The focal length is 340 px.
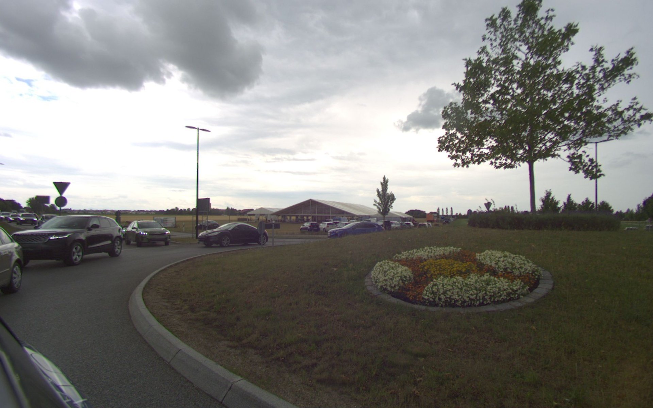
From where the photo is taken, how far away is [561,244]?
6935 mm

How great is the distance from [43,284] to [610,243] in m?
12.6

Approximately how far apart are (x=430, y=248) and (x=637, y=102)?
822 cm

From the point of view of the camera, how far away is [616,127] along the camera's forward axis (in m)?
11.4

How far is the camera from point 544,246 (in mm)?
6984

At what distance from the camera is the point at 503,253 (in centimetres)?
606

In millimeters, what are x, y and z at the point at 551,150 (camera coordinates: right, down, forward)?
(7657, -1695, 11302)

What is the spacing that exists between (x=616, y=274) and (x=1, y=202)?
3643cm

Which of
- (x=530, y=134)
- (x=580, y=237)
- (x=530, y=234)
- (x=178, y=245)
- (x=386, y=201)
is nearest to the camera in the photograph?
(x=580, y=237)

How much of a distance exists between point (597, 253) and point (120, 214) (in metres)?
39.1

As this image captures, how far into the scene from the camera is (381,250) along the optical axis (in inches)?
304

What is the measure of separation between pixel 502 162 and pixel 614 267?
8204mm

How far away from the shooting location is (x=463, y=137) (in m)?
13.1

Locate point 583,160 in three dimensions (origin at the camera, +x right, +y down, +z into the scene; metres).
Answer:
(7.60, -1.19, 9.83)

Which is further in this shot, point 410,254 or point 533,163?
point 533,163

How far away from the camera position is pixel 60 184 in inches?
730

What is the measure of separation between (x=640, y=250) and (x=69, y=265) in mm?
15239

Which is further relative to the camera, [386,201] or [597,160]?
[386,201]

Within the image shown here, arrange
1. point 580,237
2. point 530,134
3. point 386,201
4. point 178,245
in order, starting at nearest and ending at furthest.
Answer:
1. point 580,237
2. point 530,134
3. point 178,245
4. point 386,201

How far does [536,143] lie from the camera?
32.1ft

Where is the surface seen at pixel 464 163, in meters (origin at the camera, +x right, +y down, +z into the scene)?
(5.36, -1.43, 12.67)

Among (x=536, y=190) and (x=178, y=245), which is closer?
(x=536, y=190)

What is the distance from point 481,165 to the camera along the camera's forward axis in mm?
12115
